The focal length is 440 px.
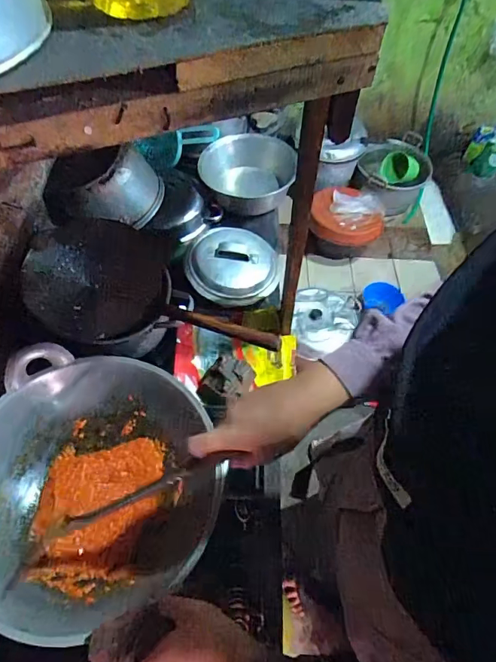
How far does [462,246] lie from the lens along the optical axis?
6.513 feet

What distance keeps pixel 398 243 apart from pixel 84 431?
1809 millimetres

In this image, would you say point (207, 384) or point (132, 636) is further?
point (207, 384)

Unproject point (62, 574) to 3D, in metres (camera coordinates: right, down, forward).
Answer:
(-0.246, 0.320, 0.583)

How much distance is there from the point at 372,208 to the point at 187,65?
168.5 cm

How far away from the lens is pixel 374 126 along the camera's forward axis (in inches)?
72.88

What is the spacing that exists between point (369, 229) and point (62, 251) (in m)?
1.310

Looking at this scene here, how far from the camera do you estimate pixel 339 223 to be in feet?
5.666

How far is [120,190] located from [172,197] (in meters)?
0.147

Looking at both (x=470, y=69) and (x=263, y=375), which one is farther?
(x=470, y=69)

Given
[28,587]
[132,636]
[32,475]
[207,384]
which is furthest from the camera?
[207,384]

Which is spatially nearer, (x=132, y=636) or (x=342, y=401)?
(x=342, y=401)

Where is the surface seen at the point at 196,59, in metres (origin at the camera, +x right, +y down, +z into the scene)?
(-0.041, -0.219, 0.339)

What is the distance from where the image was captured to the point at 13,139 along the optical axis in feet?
1.133

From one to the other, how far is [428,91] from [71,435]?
6.365 ft

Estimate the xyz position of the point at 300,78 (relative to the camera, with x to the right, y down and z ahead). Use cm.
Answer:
(4.9, -23.7, 40.0)

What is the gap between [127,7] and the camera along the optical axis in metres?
0.358

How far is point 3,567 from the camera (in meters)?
0.554

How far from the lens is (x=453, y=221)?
2185mm

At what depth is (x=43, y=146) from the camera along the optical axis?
35.9 cm

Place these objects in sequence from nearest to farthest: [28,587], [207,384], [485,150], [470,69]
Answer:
[28,587]
[207,384]
[470,69]
[485,150]

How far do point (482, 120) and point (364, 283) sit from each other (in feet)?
3.065

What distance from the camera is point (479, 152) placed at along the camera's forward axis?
205.9 centimetres
